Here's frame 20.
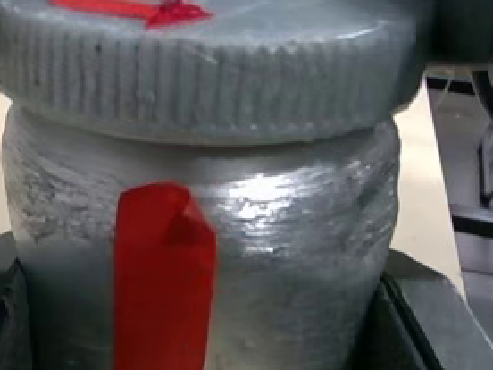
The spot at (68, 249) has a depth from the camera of 6.8 cm.
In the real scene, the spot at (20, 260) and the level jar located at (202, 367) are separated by 2.4 cm, point to point.
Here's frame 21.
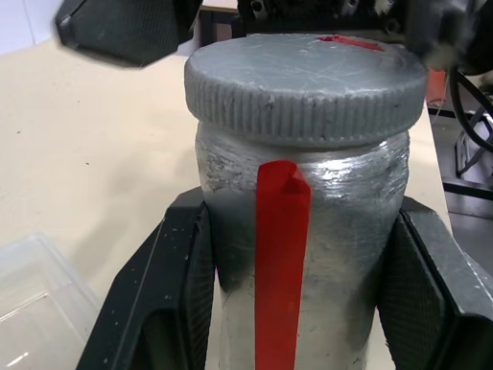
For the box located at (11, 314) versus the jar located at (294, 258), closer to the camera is the jar.
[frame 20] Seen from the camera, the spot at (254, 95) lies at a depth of 5.9 cm.
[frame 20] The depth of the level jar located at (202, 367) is 6.8 cm.
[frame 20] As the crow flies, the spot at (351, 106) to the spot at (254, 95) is 0.9 cm.
